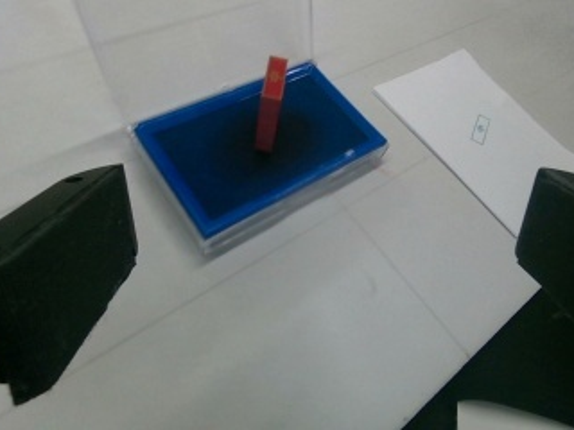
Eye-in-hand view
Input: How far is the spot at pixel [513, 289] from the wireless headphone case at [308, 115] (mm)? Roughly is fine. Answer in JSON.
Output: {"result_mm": null}
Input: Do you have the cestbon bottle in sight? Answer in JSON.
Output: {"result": false}
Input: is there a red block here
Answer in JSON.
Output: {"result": true}
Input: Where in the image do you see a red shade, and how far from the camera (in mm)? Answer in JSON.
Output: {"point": null, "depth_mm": null}
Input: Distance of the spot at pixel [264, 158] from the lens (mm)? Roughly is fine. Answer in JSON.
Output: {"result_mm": 228}
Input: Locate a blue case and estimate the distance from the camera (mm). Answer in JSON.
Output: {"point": [208, 171], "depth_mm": 219}
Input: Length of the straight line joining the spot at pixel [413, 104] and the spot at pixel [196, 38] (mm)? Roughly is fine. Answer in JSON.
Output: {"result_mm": 163}
